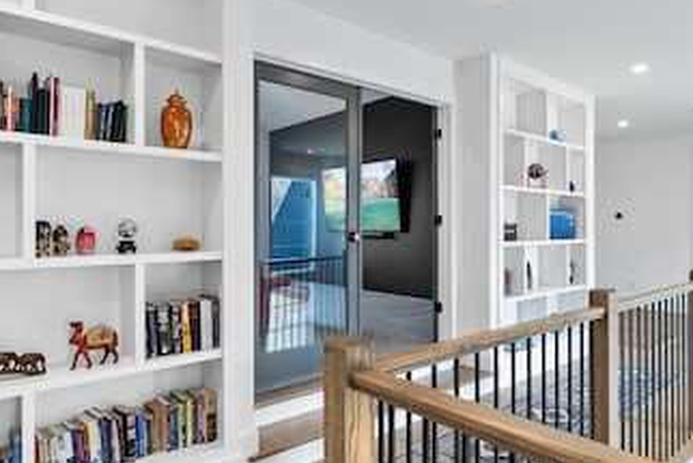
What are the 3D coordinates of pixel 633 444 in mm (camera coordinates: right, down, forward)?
(1411, 1037, 2502)

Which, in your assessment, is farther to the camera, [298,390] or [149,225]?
[298,390]

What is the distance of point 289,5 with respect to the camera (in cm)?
313

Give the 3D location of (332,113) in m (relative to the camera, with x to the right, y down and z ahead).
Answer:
(-0.07, -0.79, 3.53)

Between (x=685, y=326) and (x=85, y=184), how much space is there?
3.14 meters

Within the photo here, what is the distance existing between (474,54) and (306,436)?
2983 millimetres

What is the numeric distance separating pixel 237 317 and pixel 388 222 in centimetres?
300

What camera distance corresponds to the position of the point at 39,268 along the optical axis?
2.12m

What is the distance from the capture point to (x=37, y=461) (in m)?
2.18

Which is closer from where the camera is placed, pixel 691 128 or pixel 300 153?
pixel 300 153

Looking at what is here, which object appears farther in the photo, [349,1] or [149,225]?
[349,1]

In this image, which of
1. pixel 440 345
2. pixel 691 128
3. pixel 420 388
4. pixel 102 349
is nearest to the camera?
pixel 420 388

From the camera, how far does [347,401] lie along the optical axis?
1.16 meters

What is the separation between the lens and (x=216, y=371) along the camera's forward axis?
2573 mm

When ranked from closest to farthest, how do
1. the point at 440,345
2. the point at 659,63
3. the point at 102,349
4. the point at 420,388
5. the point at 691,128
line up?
1. the point at 420,388
2. the point at 440,345
3. the point at 102,349
4. the point at 659,63
5. the point at 691,128

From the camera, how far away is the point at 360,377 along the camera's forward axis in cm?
115

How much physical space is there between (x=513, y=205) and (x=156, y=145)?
10.6 feet

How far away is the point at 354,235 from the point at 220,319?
125 centimetres

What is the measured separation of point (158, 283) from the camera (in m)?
2.60

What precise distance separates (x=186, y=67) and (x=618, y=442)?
261 centimetres

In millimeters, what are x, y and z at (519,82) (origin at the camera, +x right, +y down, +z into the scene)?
(1510, -1278, 4453)

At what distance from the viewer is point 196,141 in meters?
2.65

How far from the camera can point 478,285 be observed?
157 inches
